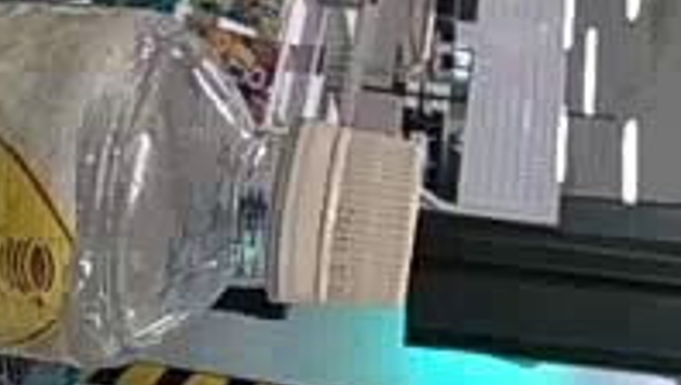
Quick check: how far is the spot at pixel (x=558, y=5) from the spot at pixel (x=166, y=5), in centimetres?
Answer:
129.5 cm or so.
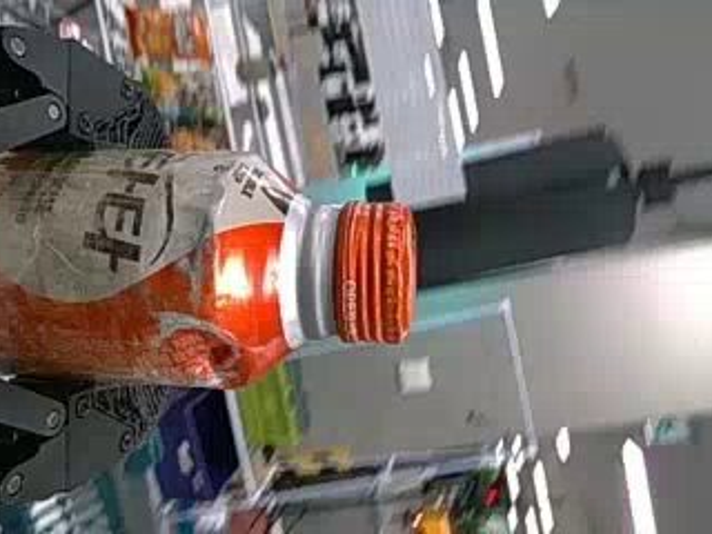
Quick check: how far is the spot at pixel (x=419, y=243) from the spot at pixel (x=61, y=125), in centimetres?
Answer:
122.6 cm or so.
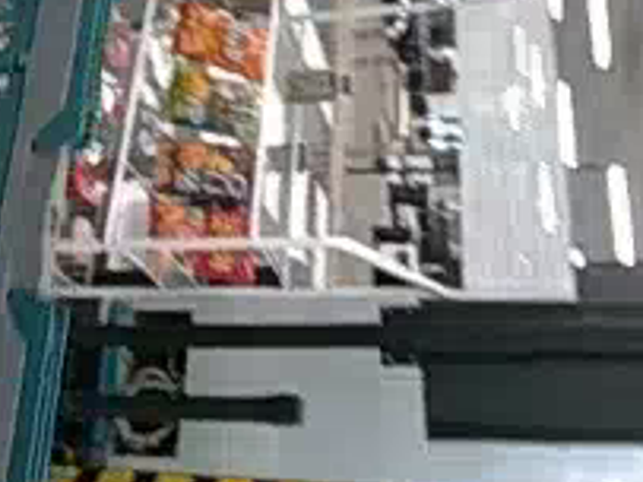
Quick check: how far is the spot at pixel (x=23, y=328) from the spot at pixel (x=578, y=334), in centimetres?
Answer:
107.2 cm or so.
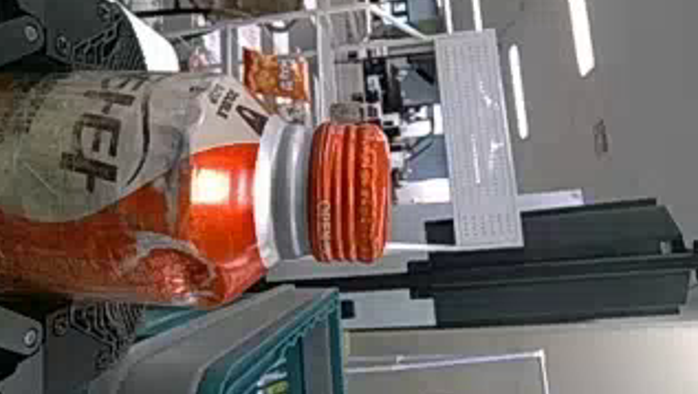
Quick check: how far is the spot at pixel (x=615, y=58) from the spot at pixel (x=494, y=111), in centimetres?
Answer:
272.4 cm or so.
